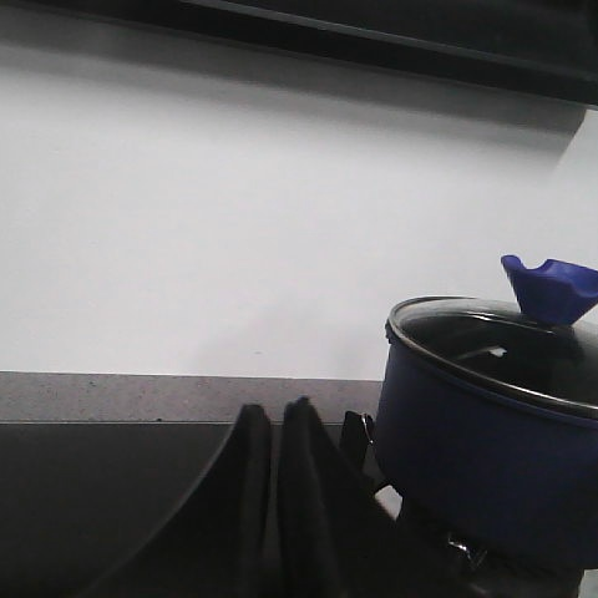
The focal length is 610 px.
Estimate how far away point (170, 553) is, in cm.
6.3
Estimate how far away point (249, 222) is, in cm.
56.1
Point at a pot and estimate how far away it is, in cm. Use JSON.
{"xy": [525, 424], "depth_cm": 27.8}
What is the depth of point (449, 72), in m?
0.501
